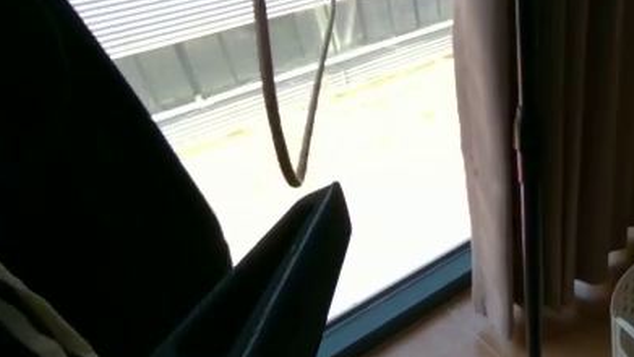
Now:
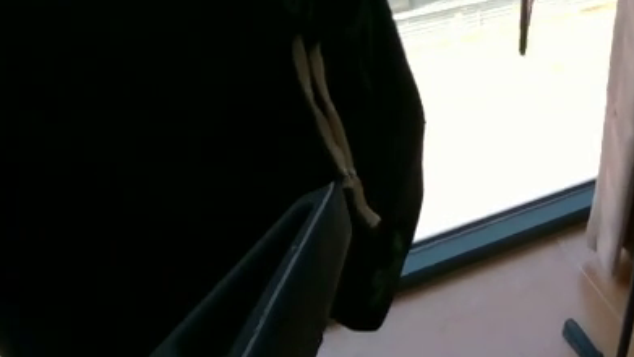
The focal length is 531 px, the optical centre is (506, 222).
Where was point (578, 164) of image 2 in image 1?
[456, 226]
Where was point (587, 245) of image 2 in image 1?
[477, 312]
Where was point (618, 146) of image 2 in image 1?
[486, 204]
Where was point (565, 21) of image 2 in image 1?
[409, 82]
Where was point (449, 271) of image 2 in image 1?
out of view
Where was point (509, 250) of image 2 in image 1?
[398, 333]
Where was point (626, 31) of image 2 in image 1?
[469, 85]
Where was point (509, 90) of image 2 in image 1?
[363, 162]
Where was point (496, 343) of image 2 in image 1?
out of view
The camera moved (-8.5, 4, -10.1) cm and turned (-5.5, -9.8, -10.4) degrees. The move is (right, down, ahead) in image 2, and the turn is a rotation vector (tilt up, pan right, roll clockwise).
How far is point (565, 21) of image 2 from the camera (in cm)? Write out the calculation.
Match in image 1: (409, 82)
Lens distortion: small
With the camera's turn undone = (409, 82) rotated by (5.5, 9.8, 10.4) degrees = (531, 21)
Disparity in x = 531 - 565 = -34 px
Pixels from centre = 531 - 506 = 25 px
Depth = (focal length * move right - pixels from centre * move ahead) / disparity = (531 * (-8.5) - 25 * (-10.1)) / (-34) = (-4513.5 - (-252.5)) / (-34) = -4261 / (-34) = 125.3 cm
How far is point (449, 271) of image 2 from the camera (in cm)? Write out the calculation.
Match in image 1: out of view, so can't triangulate
Estimated depth ~ 145.9 cm
